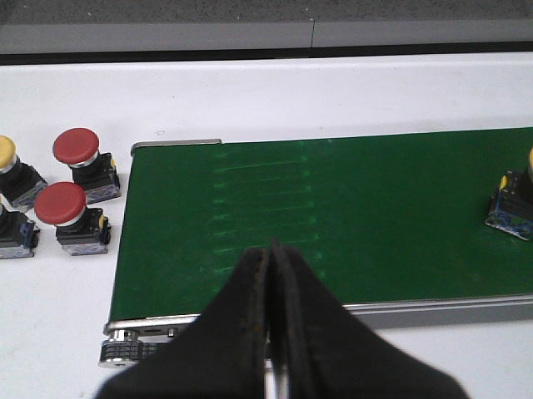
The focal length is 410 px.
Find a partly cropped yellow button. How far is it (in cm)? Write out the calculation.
Position in the image: (8, 149)
Endpoints: (7, 137), (7, 165)
Apparent span = 165 - 137 = 28 px
True span ≈ 2.5 cm
Distance from the camera = focal length × true span / apparent span = 410 × 2.5 / 28 = 36.6 cm
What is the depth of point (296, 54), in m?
0.525
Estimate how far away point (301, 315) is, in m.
0.079
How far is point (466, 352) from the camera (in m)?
0.330
